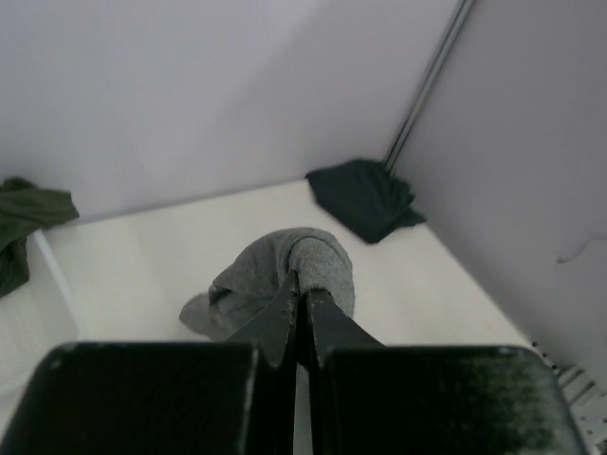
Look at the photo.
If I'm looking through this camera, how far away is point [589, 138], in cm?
72.0 cm.
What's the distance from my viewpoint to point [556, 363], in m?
0.858 m.
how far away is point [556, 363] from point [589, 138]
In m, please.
0.512 m.
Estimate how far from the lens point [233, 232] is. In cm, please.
87.3 cm.
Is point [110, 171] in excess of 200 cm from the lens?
No.
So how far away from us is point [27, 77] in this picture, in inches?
21.7 in.
